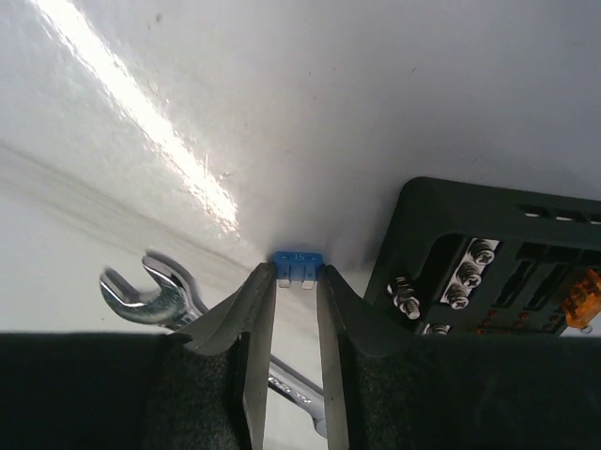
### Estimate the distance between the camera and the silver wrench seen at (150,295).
0.156 metres.

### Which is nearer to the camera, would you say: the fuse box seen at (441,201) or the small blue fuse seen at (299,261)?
The fuse box.

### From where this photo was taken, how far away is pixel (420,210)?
0.119 metres.

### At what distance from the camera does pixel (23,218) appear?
0.136 metres.

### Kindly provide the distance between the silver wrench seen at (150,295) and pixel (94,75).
0.088 metres.

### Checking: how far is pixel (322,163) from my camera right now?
0.126 metres.

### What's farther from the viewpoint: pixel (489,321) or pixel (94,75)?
Pixel (489,321).

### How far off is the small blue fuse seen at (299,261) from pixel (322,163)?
0.041 metres.

